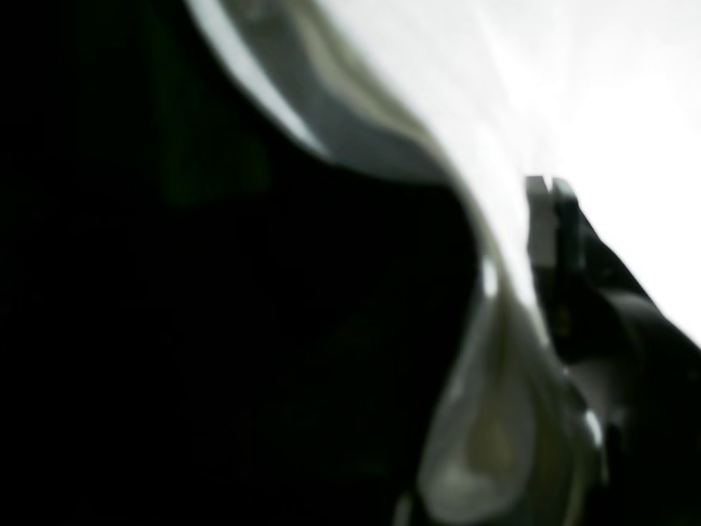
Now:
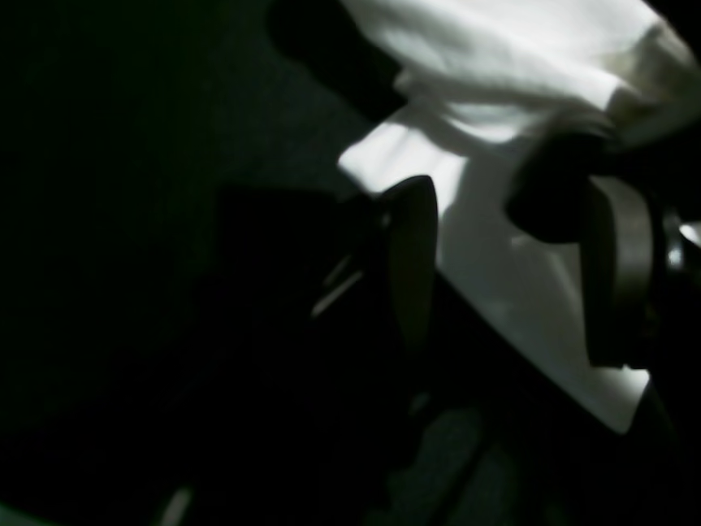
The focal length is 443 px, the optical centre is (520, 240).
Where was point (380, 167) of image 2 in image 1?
out of view
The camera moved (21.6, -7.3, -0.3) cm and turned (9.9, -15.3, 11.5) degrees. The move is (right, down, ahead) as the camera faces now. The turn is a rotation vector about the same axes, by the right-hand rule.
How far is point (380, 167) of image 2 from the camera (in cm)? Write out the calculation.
Match in image 1: out of view, so can't triangulate
Estimated depth ≈ 18.6 cm
